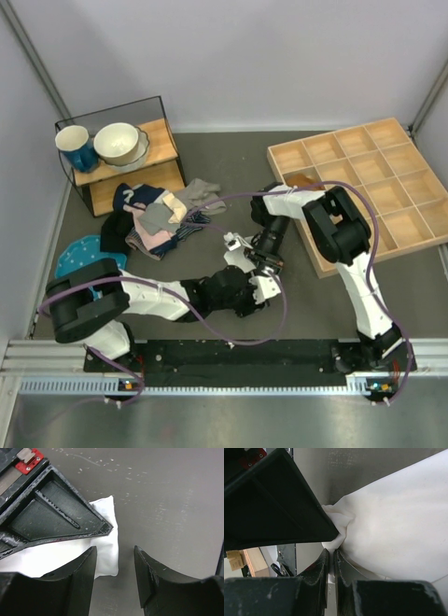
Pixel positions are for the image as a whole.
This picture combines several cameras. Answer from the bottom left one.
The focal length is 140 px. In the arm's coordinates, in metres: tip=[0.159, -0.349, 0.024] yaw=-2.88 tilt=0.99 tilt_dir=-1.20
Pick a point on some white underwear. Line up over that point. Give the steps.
White underwear: pixel (106, 553)
Going straight down, the gripper lands at: (114, 549)
Gap right in the image ≈ -0.009 m
Gap up in the image ≈ -0.004 m
Image right, in the arm's axes = (cos(yaw), sin(yaw)) = (cos(-2.88), sin(-2.88)) = (-0.966, -0.259)
Image up, in the arm's axes = (-sin(yaw), cos(yaw)) = (0.259, -0.966)
Move = gap right × image right + gap up × image up = -0.009 × (-0.966, -0.259) + (-0.004) × (0.259, -0.966) = (0.008, 0.006) m
Target = tip + move = (0.159, -0.349) + (0.008, 0.006) = (0.167, -0.343) m
Length of the move = √(0.008² + 0.006²) = 0.010 m
Lined up before moving (within 0.02 m)? 0.010 < 0.02, so yes
